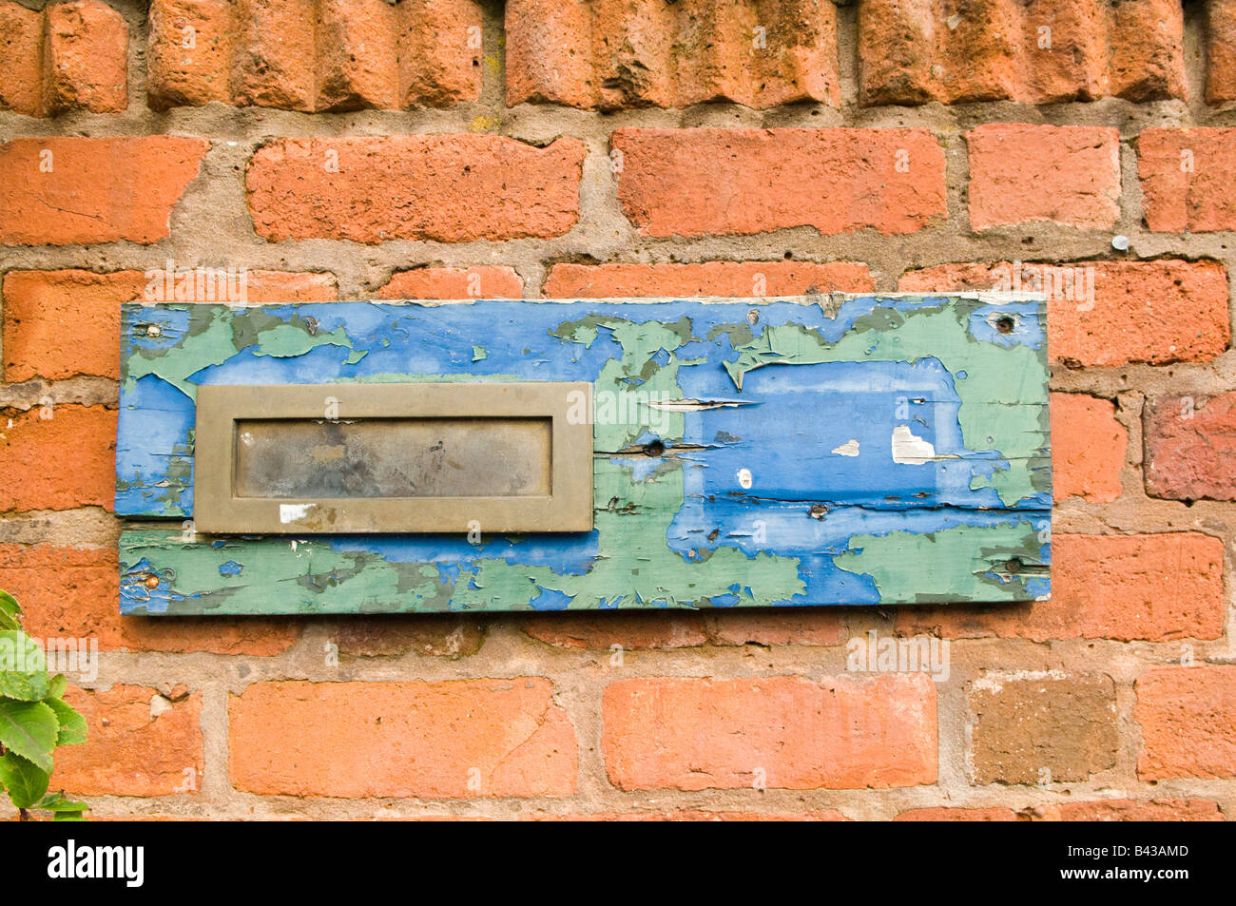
Do you think the wooden board or the brass letter box is bigger in real life? -> the wooden board
What depth does the camera see the metal letterbox frame at? No need to be exact. Write numbers in words. -> sixty-seven centimetres
how long the red brick near 402,741 in real life
No need to be exact. Write numbers in words. -> twenty-two centimetres
The metal letterbox frame — how long is it? No need to be exact. Write numbers in words. -> twenty-four centimetres
